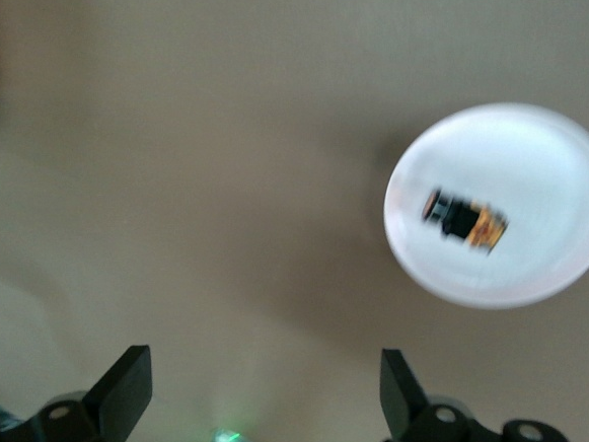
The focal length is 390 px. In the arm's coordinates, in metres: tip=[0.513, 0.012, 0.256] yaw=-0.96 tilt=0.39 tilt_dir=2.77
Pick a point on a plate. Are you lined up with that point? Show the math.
Plate: at (521, 180)
Where the gripper would land: (365, 195)
Offset right in the image ≈ 0.136 m
Offset up in the image ≈ 0.025 m
Image right, in the arm's axes = (cos(yaw), sin(yaw)) = (cos(-0.96), sin(-0.96)) = (0.574, -0.819)
Image up, in the arm's axes = (-sin(yaw), cos(yaw)) = (0.819, 0.574)
Move = offset right × image right + offset up × image up = 0.136 × (0.574, -0.819) + 0.025 × (0.819, 0.574) = (0.099, -0.097) m
Goal = tip + move = (0.513, 0.012) + (0.099, -0.097) = (0.612, -0.085) m
Length of the move = √(0.099² + (-0.097)²) = 0.139 m
Lined up (within 0.02 m)? 0.139 ≥ 0.02, so no
